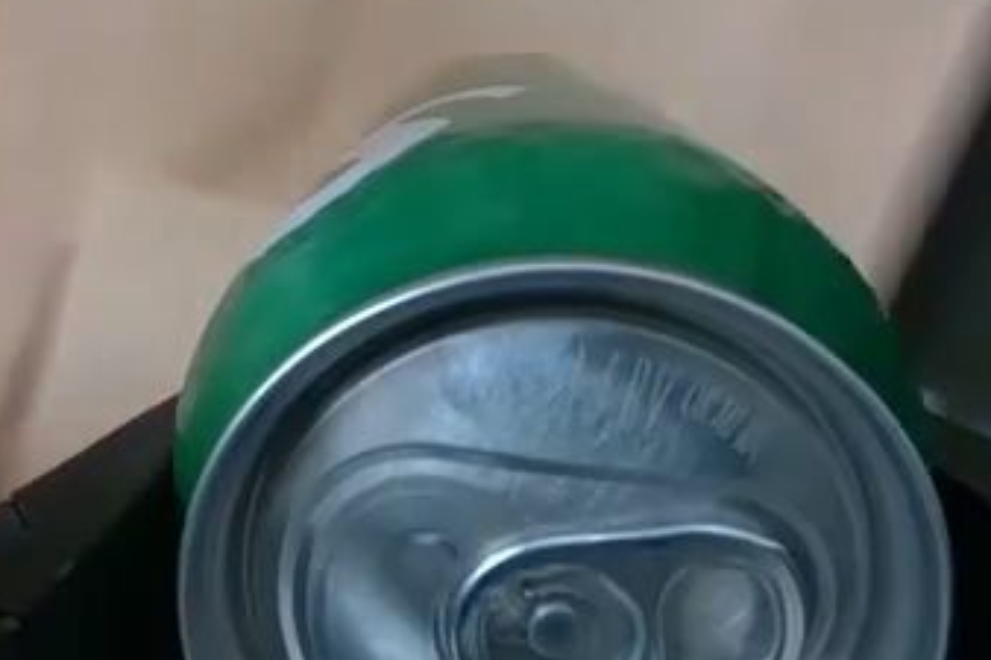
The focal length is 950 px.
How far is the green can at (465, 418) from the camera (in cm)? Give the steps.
Actual span ≈ 5.9 cm
Opposite edges: (180, 418), (922, 418)
Apparent span = 922 - 180 = 742 px
Distance = focal length × actual span / apparent span = 950 × 5.9 / 742 = 7.6 cm
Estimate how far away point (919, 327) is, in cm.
24.1
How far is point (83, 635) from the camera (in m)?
0.068
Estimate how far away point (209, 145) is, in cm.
21.1
